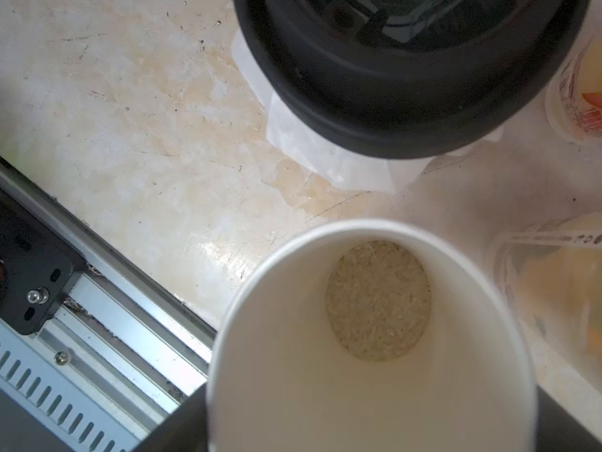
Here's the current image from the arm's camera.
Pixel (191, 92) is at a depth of 28 cm.
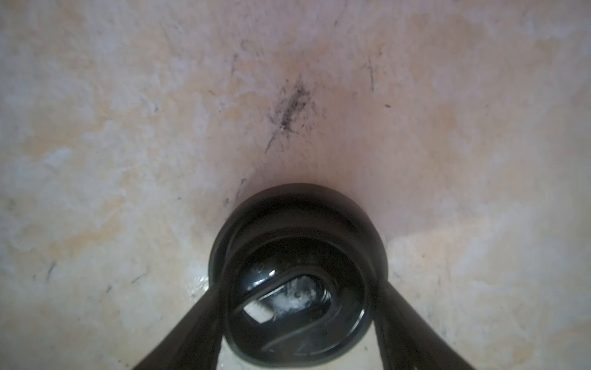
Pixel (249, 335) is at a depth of 9 cm.
